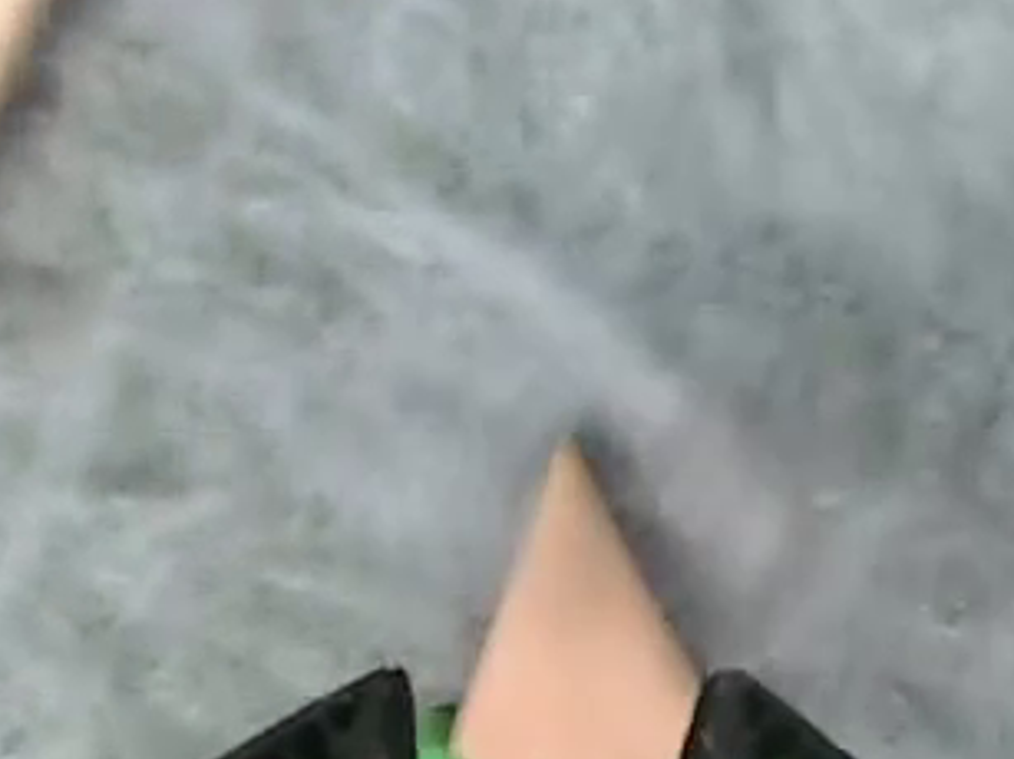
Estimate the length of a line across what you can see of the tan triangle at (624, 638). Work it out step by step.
True span ~ 2.1 cm
Opposite edges: (499, 597), (694, 662)
Span in pixels = sqrt((694 - 499)**2 + (662 - 597)**2) = 206 px
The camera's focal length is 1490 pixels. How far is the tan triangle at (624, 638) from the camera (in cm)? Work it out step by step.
Distance from the camera = focal length * true span / span in pixels = 1490 * 2.1 / 206 = 15.2 cm
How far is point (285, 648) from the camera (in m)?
0.158
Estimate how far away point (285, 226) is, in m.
0.137
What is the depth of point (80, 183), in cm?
13.6
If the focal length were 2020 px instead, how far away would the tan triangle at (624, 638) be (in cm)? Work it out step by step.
Distance from the camera = focal length * true span / span in pixels = 2020 * 2.1 / 206 = 20.6 cm
